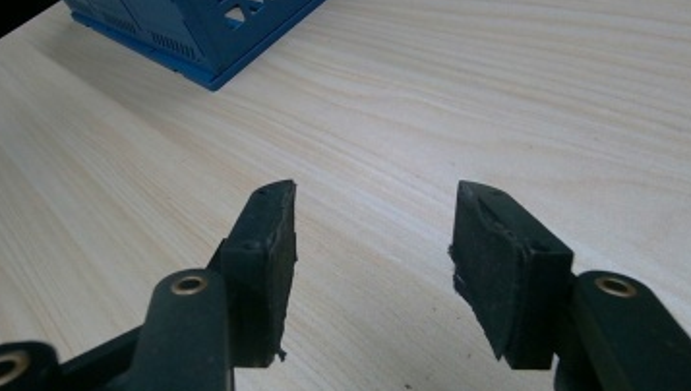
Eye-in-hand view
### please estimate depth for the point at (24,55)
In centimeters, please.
The point at (24,55) sits about 36.8 centimeters away.

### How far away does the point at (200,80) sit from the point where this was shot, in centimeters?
The depth is 26.5 centimeters.

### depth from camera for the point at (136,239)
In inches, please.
About 8.0 inches from the camera.

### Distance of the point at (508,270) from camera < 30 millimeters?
no

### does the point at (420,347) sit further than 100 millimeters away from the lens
yes

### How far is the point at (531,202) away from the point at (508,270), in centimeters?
Estimated: 10.2 centimeters.

